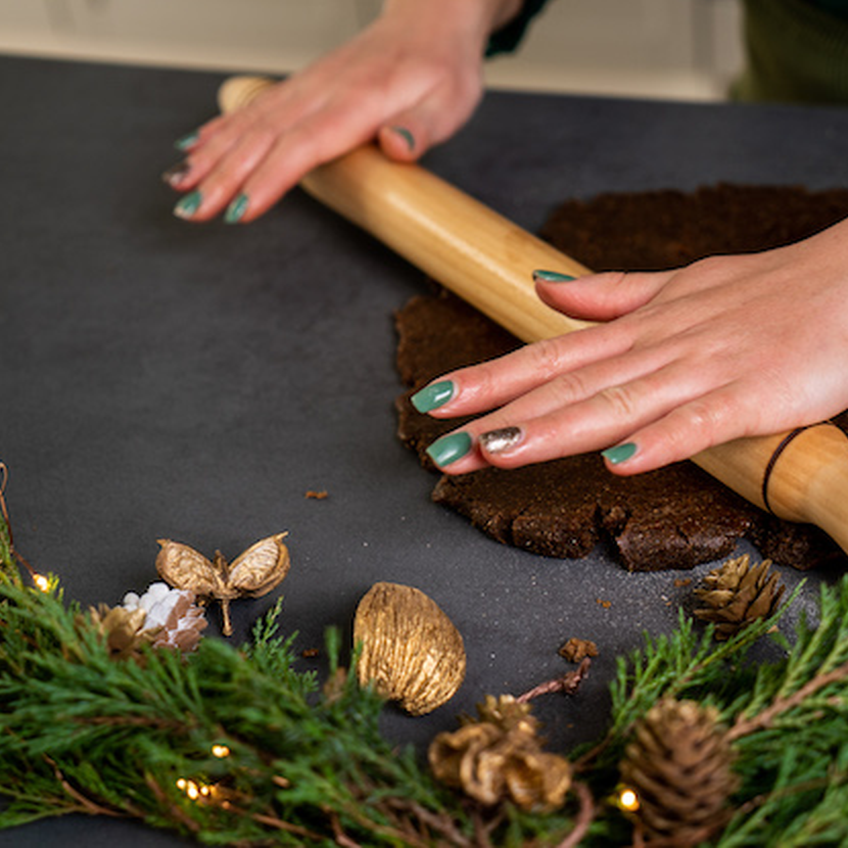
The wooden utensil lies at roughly 21.2 in from the camera.
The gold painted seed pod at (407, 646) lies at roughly 19.4 in from the camera.
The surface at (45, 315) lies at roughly 26.9 in from the camera.
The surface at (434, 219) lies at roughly 26.3 in from the camera.
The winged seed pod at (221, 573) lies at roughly 20.8 in from the camera.
